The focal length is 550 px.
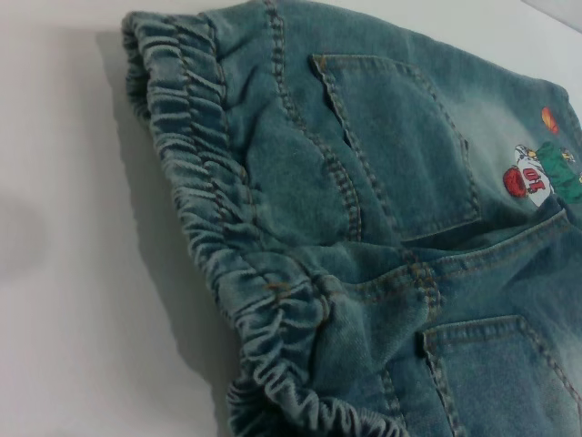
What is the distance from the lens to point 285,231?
23.4 centimetres

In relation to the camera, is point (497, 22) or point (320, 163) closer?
point (320, 163)

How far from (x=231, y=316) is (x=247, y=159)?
0.08 m

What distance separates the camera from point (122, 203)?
0.22 metres

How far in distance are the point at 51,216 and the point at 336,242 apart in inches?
4.58

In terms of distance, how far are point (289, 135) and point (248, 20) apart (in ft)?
0.20

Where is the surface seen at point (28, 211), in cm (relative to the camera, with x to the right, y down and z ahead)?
(-8.9, -0.3, 19.4)

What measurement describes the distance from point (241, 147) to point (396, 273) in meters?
0.09

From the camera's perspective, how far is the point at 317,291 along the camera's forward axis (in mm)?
211

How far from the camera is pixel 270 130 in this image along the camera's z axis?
0.26 meters

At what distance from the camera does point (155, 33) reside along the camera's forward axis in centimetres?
23.0

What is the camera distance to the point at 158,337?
0.20 metres

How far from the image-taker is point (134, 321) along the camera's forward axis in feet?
0.66

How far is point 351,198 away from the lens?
0.861ft

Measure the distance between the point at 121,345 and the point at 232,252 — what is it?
51 millimetres

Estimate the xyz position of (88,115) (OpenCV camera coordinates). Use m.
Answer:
(-0.079, -0.043, 0.224)

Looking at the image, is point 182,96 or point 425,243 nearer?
point 182,96

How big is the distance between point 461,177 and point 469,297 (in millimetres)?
126

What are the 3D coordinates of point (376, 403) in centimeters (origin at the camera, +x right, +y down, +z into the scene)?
(3.8, 7.5, 22.9)

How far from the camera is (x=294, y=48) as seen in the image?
11.64 inches

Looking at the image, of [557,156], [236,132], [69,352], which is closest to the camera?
[69,352]

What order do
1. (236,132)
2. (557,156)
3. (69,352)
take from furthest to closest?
(557,156)
(236,132)
(69,352)

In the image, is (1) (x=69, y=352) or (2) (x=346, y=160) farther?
(2) (x=346, y=160)
